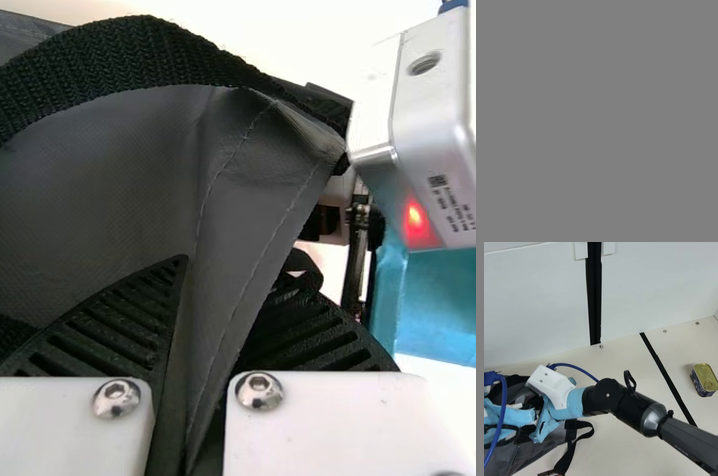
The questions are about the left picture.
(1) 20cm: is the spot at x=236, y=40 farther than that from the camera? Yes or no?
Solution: Yes.
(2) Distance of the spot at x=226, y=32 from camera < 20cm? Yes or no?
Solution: No.
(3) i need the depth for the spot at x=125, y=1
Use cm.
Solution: Approx. 36.6cm.
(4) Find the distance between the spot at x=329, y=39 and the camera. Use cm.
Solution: Approx. 42.2cm.
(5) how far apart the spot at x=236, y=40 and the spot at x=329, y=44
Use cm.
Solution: Approx. 10.0cm.
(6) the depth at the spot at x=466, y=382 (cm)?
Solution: Approx. 36.8cm.
